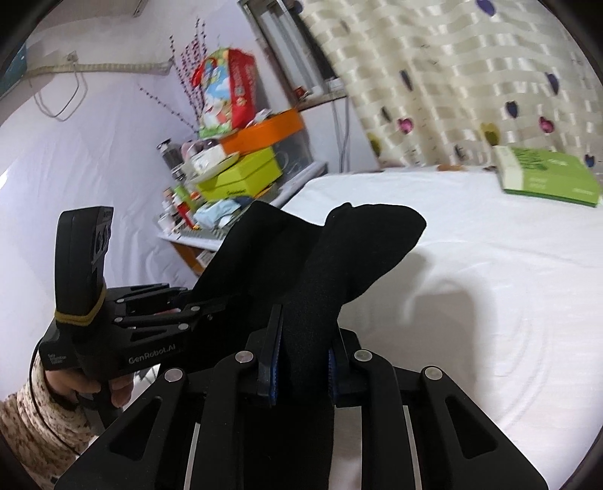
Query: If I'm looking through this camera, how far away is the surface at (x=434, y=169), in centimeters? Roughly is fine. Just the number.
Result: 42
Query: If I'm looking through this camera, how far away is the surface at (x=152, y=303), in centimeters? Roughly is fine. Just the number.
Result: 17
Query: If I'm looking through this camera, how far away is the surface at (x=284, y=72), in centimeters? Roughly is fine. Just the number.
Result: 64
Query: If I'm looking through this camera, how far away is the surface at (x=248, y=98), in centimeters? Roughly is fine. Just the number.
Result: 61
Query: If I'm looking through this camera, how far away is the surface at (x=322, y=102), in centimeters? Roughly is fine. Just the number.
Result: 63
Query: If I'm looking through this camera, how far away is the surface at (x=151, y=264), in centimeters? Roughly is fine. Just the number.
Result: 100
